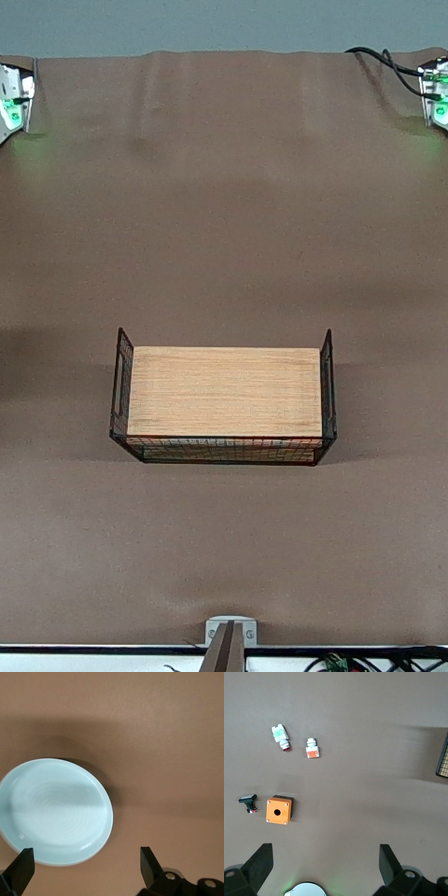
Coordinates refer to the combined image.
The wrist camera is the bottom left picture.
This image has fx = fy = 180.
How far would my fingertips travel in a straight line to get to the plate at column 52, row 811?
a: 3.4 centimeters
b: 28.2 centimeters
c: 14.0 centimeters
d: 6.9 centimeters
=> c
